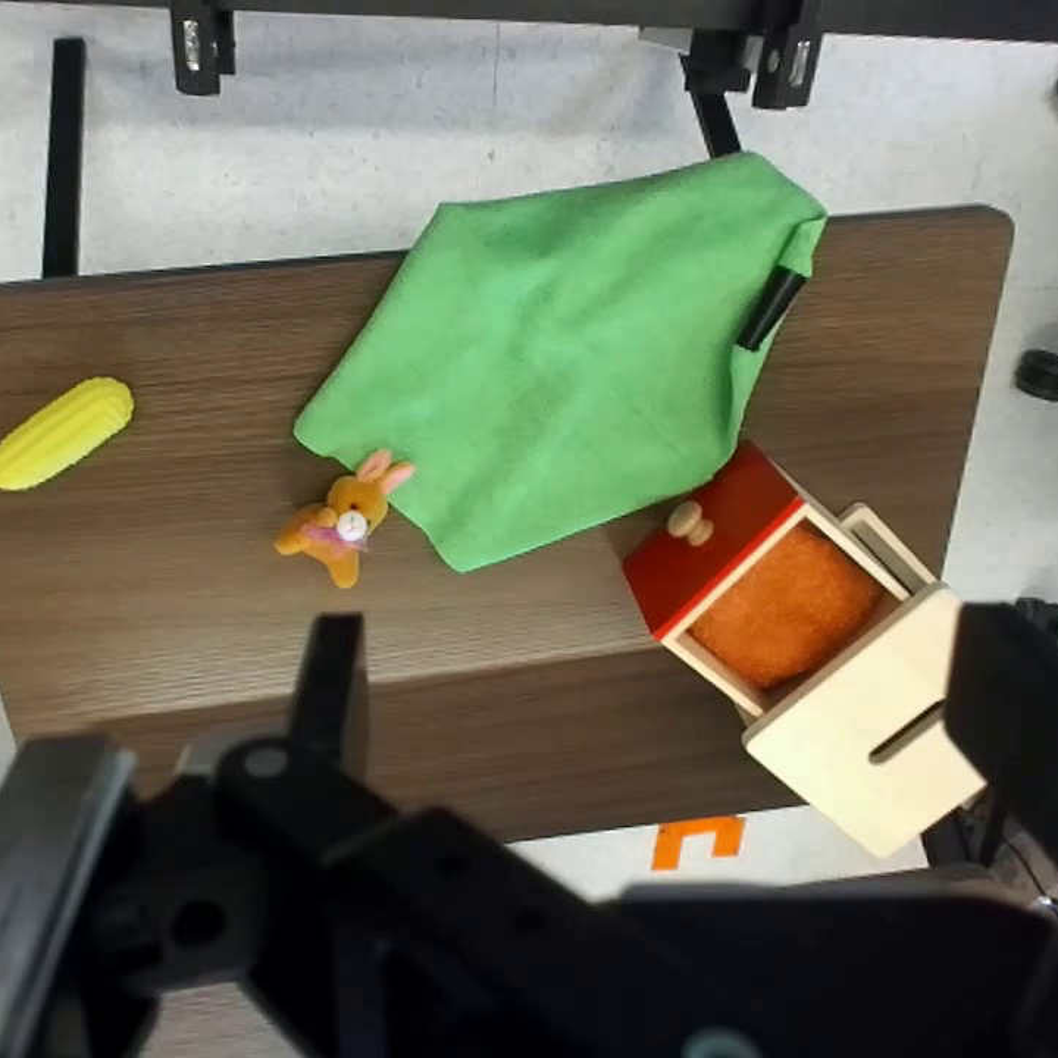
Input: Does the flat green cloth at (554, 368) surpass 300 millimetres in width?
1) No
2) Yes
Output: 1
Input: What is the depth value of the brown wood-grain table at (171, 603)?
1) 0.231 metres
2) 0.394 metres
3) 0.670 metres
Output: 3
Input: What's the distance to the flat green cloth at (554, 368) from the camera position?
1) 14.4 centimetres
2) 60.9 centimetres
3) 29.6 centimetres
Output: 2
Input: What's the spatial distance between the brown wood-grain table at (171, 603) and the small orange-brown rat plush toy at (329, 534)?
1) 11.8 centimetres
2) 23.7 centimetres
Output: 1
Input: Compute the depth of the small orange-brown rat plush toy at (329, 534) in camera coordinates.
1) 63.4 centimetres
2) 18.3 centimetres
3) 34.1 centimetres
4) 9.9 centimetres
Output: 1
